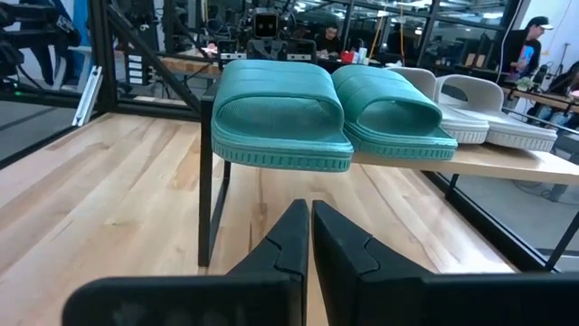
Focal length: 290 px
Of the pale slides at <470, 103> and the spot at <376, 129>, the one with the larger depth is the pale slides at <470, 103>.
